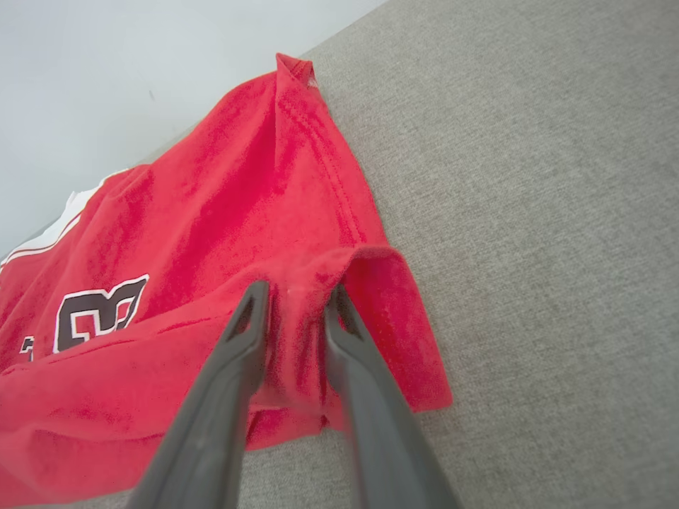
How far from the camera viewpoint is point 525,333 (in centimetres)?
12.7

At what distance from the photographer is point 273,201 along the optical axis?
0.654 feet

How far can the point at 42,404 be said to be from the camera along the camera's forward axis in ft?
0.490

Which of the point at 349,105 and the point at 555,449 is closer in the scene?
the point at 555,449

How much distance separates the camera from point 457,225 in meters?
0.156

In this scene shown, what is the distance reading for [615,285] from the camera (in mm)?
125

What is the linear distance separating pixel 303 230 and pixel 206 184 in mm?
80

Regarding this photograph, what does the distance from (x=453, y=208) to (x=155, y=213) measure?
0.598 ft

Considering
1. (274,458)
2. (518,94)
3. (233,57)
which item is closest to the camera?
(274,458)

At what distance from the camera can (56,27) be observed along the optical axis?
1.304 ft

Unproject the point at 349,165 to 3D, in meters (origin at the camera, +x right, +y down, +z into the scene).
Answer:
(0.004, -0.046, 0.183)

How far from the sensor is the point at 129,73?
0.452 metres

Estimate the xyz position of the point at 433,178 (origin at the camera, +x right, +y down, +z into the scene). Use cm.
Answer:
(4.4, -3.6, 17.4)

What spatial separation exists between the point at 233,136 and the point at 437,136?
4.74 inches

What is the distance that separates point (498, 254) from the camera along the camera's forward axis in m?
0.144

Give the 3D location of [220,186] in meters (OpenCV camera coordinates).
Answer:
(-0.070, -0.040, 0.202)

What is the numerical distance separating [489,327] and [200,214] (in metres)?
0.159

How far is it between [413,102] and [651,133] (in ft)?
0.359

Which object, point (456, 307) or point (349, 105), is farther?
point (349, 105)

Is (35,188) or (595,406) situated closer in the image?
(595,406)

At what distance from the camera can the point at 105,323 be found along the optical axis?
193mm

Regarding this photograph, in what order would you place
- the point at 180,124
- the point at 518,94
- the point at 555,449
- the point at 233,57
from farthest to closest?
the point at 180,124
the point at 233,57
the point at 518,94
the point at 555,449

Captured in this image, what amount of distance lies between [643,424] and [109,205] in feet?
0.939
